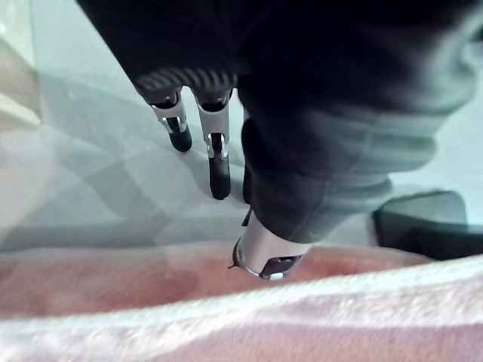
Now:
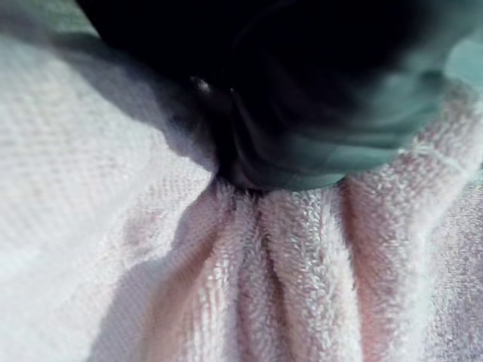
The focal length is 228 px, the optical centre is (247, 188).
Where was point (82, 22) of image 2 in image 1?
out of view
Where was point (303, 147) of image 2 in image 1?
out of view
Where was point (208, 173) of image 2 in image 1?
out of view
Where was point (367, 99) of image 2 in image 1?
out of view
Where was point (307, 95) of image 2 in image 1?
out of view
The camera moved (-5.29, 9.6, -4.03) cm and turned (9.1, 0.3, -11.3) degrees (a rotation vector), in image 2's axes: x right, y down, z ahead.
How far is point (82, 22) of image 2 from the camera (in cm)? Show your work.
In image 1: out of view, so can't triangulate
Depth ≈ 7.7 cm
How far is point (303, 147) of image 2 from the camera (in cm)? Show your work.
In image 1: out of view, so can't triangulate
Depth ≈ 6.2 cm
